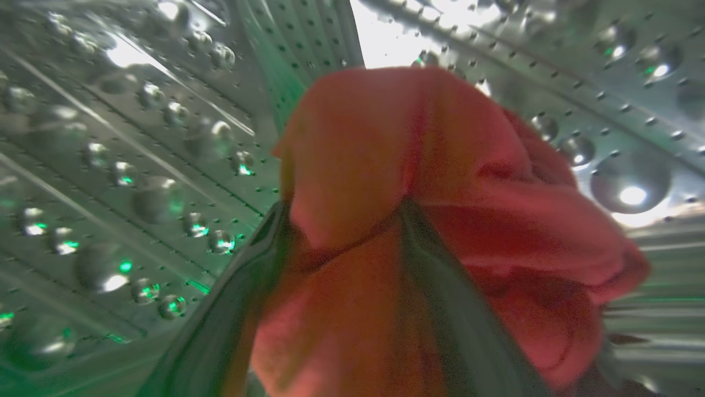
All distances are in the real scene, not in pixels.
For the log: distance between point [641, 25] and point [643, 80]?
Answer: Around 0.045 m, point to point.
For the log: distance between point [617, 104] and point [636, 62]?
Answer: Around 0.037 m, point to point.
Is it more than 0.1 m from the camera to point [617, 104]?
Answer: Yes
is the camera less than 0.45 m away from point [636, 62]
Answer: Yes
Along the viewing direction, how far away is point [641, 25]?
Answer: It's about 0.211 m away.
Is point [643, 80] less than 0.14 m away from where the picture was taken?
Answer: No
